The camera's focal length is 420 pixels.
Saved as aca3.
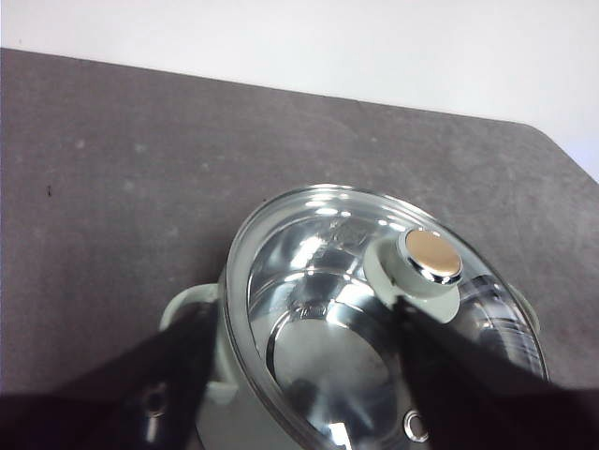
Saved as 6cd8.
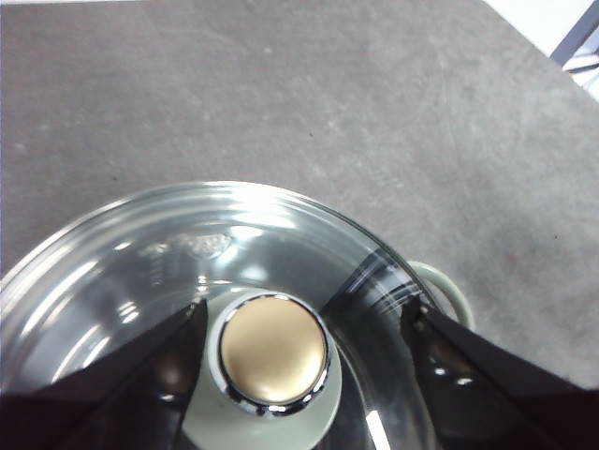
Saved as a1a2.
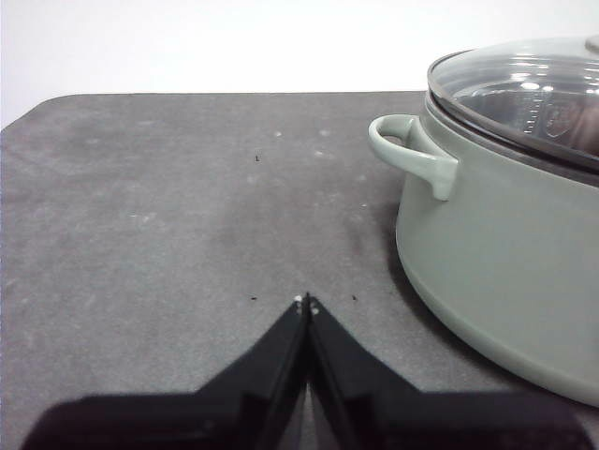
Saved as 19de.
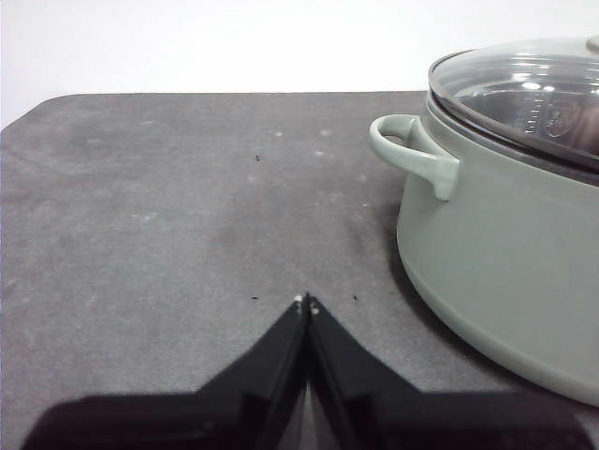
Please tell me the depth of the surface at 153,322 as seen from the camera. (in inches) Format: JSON {"result_in": 11.2}
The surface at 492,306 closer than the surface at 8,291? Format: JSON {"result": true}
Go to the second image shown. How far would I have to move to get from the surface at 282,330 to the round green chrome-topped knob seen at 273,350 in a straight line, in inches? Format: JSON {"result_in": 0.3}
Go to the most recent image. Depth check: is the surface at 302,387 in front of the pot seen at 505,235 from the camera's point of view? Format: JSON {"result": true}
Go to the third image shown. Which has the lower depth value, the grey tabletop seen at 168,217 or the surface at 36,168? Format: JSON {"result": "grey tabletop seen at 168,217"}
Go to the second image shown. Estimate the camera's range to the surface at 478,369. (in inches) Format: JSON {"result_in": 3.4}
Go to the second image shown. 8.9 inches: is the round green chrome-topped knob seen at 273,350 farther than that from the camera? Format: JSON {"result": false}
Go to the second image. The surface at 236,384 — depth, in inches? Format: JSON {"result_in": 5.7}
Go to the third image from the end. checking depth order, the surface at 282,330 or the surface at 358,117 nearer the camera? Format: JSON {"result": "surface at 282,330"}
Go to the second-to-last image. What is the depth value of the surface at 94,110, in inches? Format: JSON {"result_in": 25.3}
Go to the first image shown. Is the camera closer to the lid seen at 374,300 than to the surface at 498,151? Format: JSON {"result": true}
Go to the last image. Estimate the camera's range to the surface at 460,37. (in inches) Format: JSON {"result_in": 28.6}
